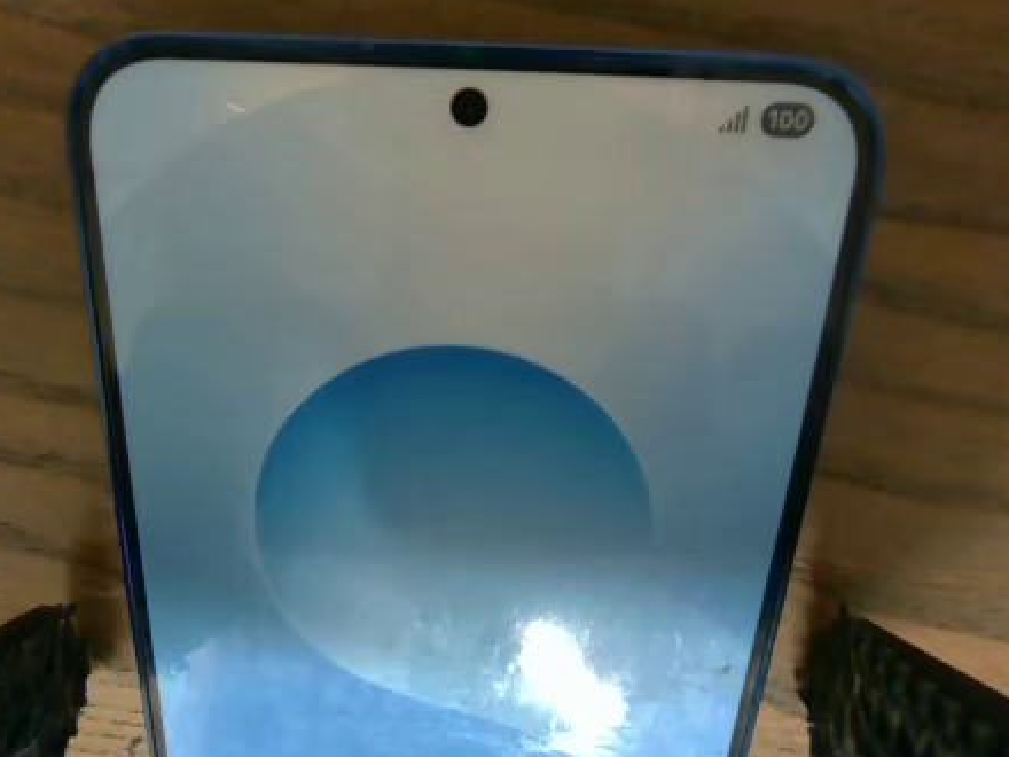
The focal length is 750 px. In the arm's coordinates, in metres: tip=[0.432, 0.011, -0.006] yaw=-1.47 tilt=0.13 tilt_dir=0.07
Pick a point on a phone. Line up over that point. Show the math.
Phone: pixel (475, 262)
Spot straight below the gripper: (444, 653)
Offset right in the picture ≈ 0.003 m
Offset up in the picture ≈ 0.050 m
Picture right, in the arm's axes = (cos(yaw), sin(yaw)) = (cos(-1.47), sin(-1.47)) = (0.101, -0.995)
Picture up, in the arm's axes = (-sin(yaw), cos(yaw)) = (0.995, 0.101)
Move = offset right * picture right + offset up * picture up = 0.003 * (0.101, -0.995) + 0.050 * (0.995, 0.101) = (0.050, 0.002) m
Target = tip + move = (0.432, 0.011) + (0.050, 0.002) = (0.482, 0.013) m
Length of the move = sqrt(0.050^2 + 0.002^2) = 0.050 m
Lined up before the move (within 0.02 m)? 0.050 >= 0.02, so no
